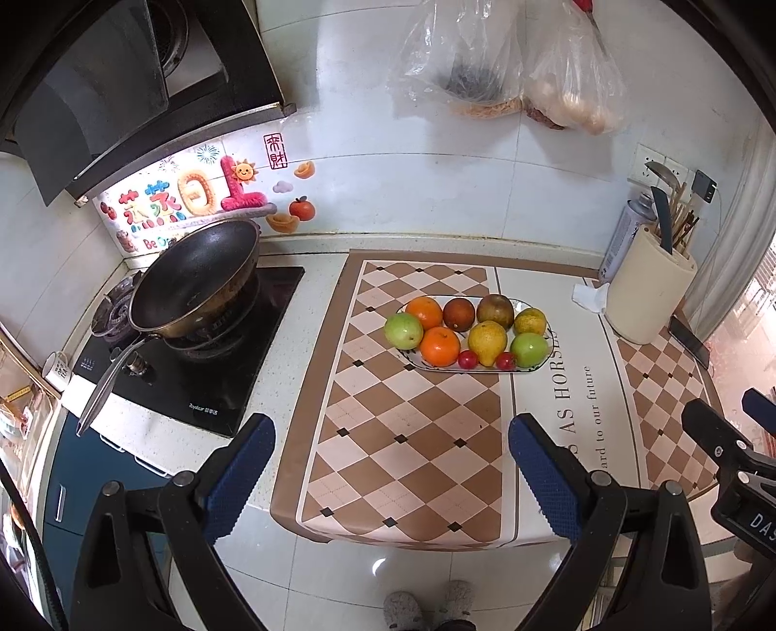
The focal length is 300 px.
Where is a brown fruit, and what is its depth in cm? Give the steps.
Location: (459, 312)
Edges: (459, 297), (459, 331)
Size in the image = 331 − 297 = 34 px
Physical size ≈ 5.4 cm
Depth = focal length × physical size ÷ size in the image = 300 × 5.4 ÷ 34 = 47.6 cm
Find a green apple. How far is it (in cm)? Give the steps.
Location: (402, 329)
Edges: (386, 322), (421, 340)
Size in the image = √((421 − 386)² + (340 − 322)²) = 39 px
Physical size ≈ 5.7 cm
Depth = focal length × physical size ÷ size in the image = 300 × 5.7 ÷ 39 = 43.8 cm
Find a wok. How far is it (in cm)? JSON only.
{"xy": [187, 288], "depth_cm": 53.3}
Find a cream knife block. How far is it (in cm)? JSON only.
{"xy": [637, 314], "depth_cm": 42.0}
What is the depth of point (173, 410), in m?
0.424
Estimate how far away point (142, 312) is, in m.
0.426
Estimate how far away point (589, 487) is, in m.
0.064
